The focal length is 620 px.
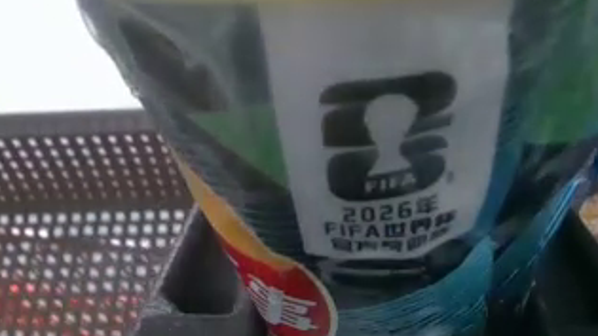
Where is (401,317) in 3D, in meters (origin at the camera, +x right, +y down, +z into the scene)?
(0.011, 0.016, 0.065)

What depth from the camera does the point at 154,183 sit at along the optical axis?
0.419 metres

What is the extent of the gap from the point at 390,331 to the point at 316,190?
2.4 cm

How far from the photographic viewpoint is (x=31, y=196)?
0.432 metres

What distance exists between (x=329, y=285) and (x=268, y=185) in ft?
0.049

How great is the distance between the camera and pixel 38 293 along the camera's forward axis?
1.367 ft

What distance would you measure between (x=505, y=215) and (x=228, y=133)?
0.026 metres

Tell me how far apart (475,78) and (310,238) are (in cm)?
2.2

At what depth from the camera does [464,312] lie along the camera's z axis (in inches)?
2.60

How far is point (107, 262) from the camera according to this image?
1.392ft

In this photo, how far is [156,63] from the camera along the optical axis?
1.76 inches

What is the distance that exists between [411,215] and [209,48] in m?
0.022

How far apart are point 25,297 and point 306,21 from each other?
0.429m

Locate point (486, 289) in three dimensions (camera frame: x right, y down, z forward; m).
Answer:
(0.020, 0.013, 0.064)

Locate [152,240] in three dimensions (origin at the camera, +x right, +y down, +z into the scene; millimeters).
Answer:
(-99, 49, 428)

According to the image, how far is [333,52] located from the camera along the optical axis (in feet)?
0.130

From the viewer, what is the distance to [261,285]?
6.7 centimetres

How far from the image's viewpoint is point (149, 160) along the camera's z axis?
0.410m
